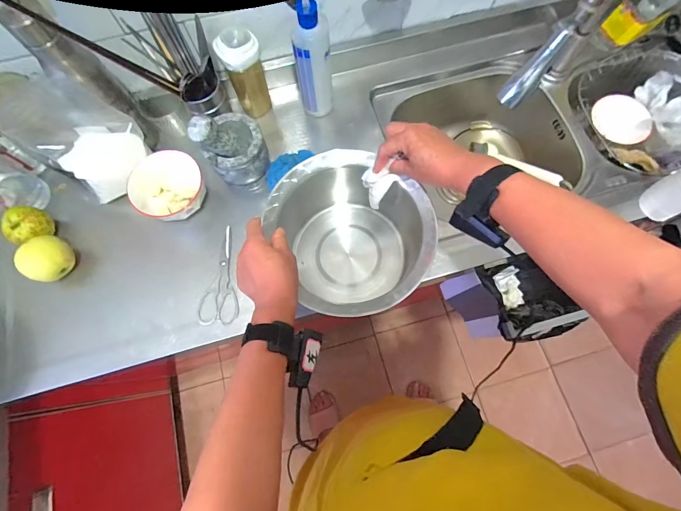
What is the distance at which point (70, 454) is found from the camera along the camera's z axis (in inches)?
27.78

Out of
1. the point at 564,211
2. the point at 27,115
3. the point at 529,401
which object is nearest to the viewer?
the point at 564,211

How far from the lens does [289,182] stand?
1.648 ft

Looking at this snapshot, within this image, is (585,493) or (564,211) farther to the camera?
(564,211)

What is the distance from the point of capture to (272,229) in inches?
19.28

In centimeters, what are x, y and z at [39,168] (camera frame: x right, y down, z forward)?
(-56.1, -16.3, 63.4)

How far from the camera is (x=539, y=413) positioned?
45.90 inches

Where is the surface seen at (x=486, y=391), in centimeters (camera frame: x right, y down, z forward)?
(50.4, 46.8, 116.9)

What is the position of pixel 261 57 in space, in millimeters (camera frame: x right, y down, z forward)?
(-150, -377, 647)

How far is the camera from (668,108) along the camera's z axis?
683 mm

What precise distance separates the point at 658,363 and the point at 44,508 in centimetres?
92.6

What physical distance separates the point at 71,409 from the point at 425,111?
1130 mm

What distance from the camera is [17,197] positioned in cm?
61.6

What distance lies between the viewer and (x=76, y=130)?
0.56 metres

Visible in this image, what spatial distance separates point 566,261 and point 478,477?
196mm

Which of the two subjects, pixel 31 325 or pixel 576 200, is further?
pixel 31 325

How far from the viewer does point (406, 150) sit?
43.9cm

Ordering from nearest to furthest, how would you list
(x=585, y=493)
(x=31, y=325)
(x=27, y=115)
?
(x=585, y=493)
(x=27, y=115)
(x=31, y=325)

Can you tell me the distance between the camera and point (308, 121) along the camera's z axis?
69.5 cm

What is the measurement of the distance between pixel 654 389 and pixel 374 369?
106.8 centimetres

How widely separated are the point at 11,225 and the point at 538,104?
1.02 meters

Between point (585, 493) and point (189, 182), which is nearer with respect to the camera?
point (585, 493)

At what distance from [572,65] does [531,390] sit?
1.00 metres
